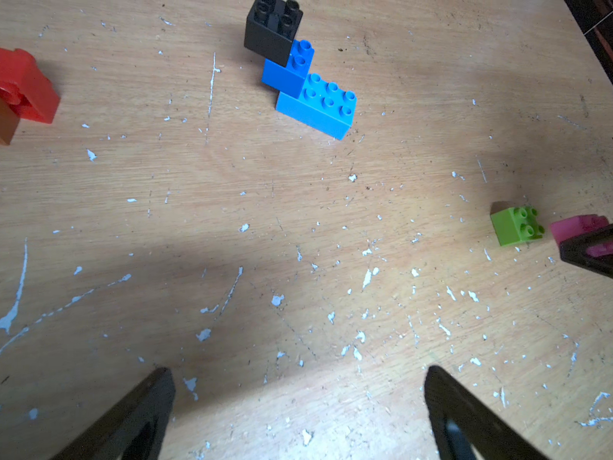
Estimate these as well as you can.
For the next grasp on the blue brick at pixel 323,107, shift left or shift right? right
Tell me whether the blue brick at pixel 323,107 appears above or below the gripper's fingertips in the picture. above
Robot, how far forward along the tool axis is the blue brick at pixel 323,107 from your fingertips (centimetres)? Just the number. 16.7
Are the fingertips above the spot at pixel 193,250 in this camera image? no
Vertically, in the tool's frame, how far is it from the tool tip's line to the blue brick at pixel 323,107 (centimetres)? 7.8 up
